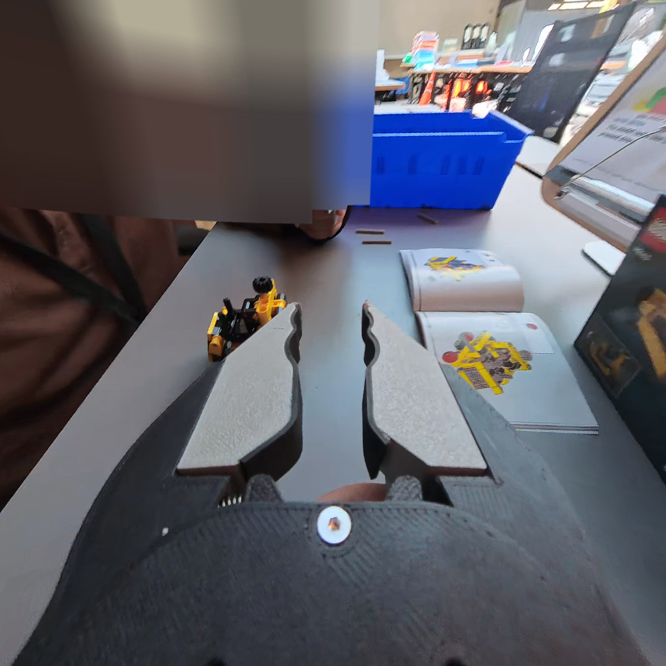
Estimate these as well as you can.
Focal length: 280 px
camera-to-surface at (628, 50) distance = 3242mm
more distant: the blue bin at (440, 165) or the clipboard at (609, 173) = The blue bin
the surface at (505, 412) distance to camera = 190mm
